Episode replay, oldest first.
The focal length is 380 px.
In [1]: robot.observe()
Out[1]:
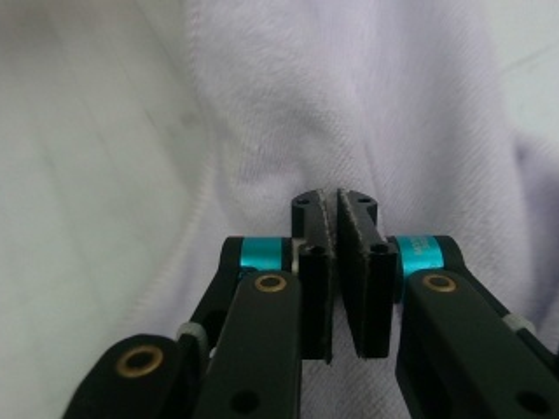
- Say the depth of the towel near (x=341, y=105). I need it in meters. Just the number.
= 0.122
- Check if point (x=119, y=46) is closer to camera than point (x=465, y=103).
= No
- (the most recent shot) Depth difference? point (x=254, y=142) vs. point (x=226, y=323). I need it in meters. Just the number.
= 0.070
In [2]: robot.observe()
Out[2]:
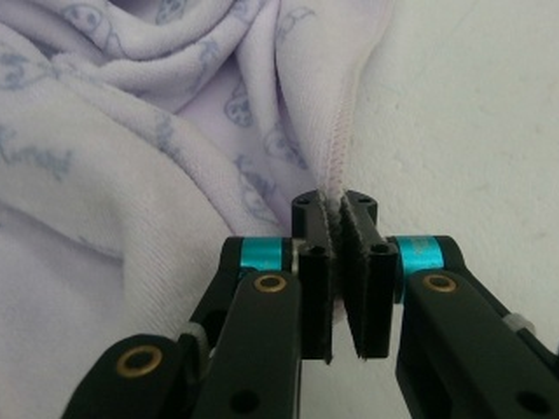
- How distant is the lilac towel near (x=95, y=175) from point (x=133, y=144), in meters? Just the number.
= 0.022
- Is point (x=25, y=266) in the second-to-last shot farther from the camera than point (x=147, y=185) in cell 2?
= Yes
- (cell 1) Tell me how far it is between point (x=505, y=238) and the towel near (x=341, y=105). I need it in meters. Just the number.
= 0.068
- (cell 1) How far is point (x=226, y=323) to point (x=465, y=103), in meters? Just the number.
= 0.121
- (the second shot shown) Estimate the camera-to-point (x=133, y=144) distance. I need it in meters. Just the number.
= 0.139
